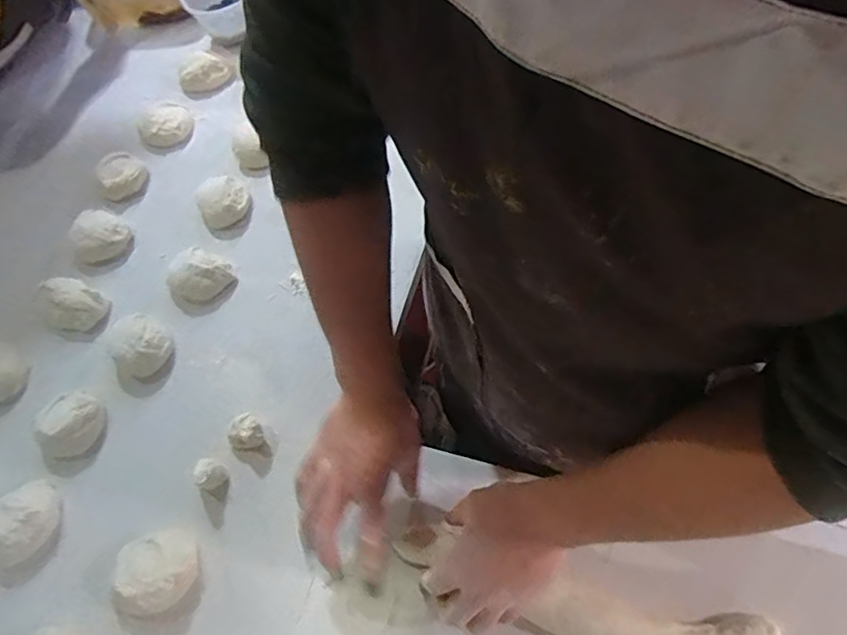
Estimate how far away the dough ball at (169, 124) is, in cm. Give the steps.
Edges: (137, 126), (195, 126)
Real span ~ 8.5 cm
Apparent span = 195 - 137 = 58 px
Focal length ~ 560 px
Distance from the camera = focal length * real span / apparent span = 560 * 8.5 / 58 = 82.1 cm
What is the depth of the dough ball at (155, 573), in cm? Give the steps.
Edges: (154, 531), (154, 618)
Real span ~ 8.3 cm
Apparent span = 618 - 531 = 87 px
Distance from the camera = focal length * real span / apparent span = 560 * 8.3 / 87 = 53.4 cm
